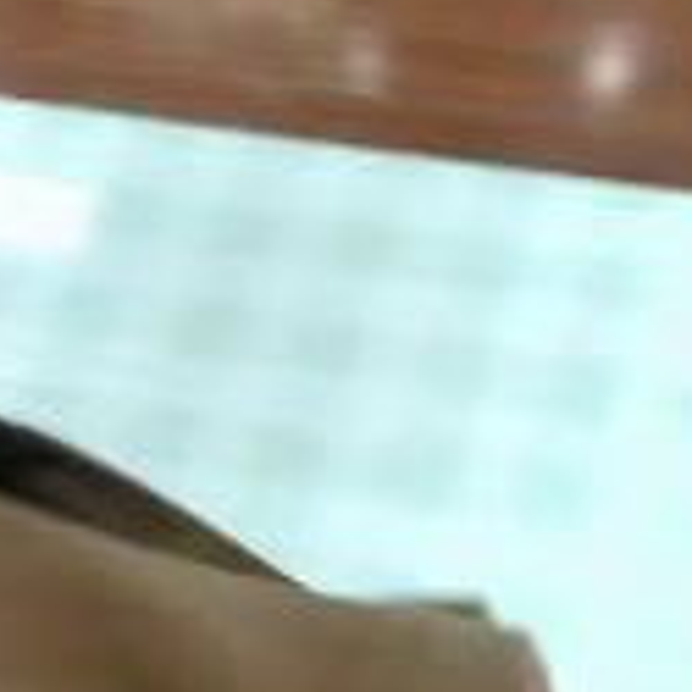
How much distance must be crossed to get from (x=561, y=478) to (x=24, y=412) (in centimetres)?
32.5

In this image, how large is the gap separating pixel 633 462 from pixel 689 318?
0.341 ft

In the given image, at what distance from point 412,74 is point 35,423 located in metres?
0.334

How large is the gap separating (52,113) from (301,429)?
12.09 inches

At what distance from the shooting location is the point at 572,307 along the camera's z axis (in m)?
0.782

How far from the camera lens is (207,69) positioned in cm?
88.6

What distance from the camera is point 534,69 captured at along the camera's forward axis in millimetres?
843

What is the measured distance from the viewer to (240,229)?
2.731 ft

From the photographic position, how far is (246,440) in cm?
75.1

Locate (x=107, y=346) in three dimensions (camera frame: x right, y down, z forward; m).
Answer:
(-0.148, 0.000, 0.793)

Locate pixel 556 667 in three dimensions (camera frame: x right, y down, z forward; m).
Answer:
(0.112, 0.170, 0.662)

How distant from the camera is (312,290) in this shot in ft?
2.637

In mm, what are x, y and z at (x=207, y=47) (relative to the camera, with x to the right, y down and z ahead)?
(-93, -199, 884)

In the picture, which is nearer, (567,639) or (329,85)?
(567,639)

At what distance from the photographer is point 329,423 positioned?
0.752 m

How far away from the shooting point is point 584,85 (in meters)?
0.841

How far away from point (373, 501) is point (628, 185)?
0.272 m

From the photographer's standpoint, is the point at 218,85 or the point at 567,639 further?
the point at 218,85

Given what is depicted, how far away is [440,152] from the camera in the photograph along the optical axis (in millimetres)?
866

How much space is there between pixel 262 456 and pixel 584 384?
194mm
